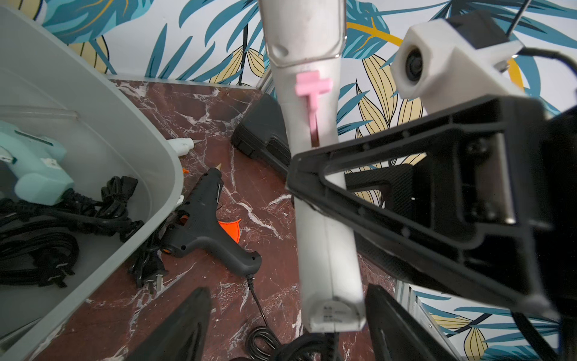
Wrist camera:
For alignment with the black glue gun at pixel (203, 224), the direction of travel is left.
Along the camera's viewing axis, the black glue gun at pixel (203, 224) is 11.5 inches out.
